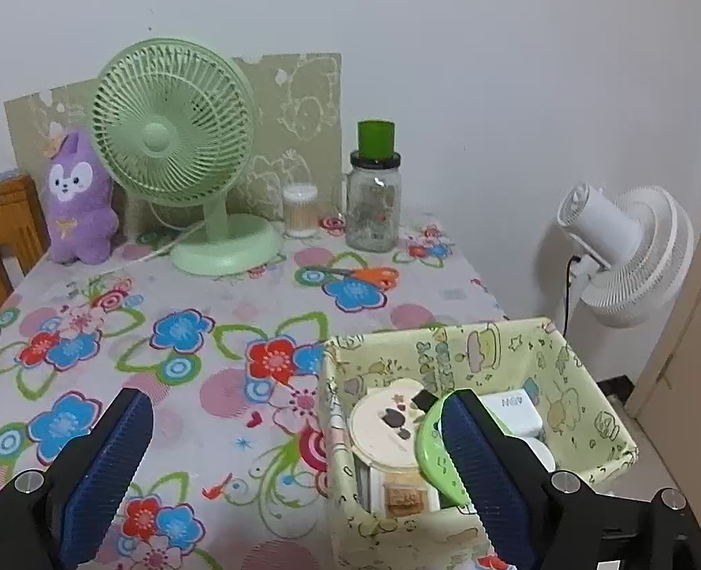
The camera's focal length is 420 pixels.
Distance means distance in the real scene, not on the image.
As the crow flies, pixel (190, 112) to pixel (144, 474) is 14.1 in.
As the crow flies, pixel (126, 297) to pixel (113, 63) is 12.0 in.
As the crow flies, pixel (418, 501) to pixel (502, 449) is 6.8 in.
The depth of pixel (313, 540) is 10.3 in.
